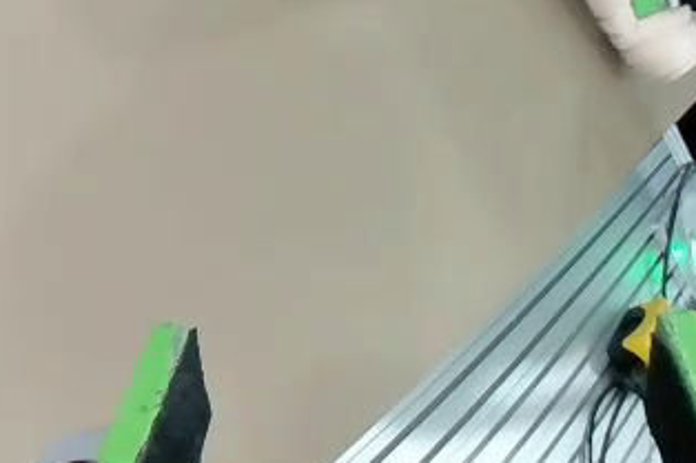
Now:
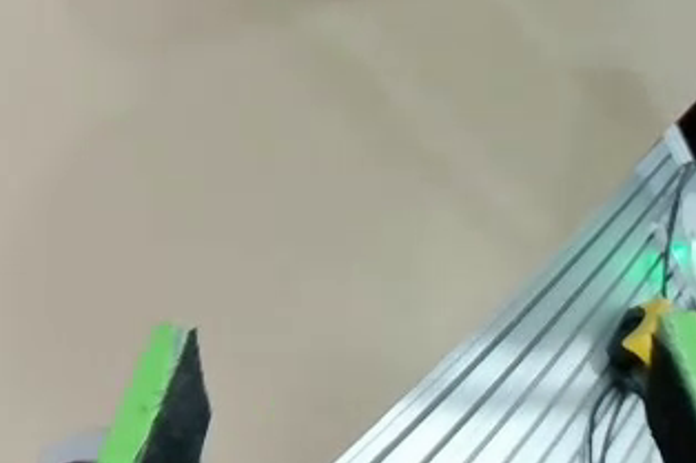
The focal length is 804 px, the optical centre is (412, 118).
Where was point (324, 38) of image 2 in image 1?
[324, 39]
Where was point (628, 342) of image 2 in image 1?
[628, 342]
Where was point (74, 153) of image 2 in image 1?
[74, 154]
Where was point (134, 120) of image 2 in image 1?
[134, 121]
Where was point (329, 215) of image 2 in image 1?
[328, 216]
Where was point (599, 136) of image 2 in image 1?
[598, 137]
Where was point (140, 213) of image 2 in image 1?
[141, 213]
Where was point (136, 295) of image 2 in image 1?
[136, 295]
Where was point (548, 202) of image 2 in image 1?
[547, 203]
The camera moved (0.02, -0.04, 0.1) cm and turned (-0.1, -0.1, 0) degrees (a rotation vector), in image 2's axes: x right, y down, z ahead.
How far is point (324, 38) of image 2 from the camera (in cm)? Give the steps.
Same point in image 1: (324, 39)
Lens distortion: small
Without the rotation = (324, 39) rotated by (0.1, 0.1, 0) degrees = (325, 38)
Parallax in x = 325 - 324 = 1 px, too small to triangulate
Estimated depth: about 48.0 cm
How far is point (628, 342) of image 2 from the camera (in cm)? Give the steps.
Same point in image 1: (628, 342)
Lens distortion: too large to triangulate
Estimated depth: about 82.4 cm
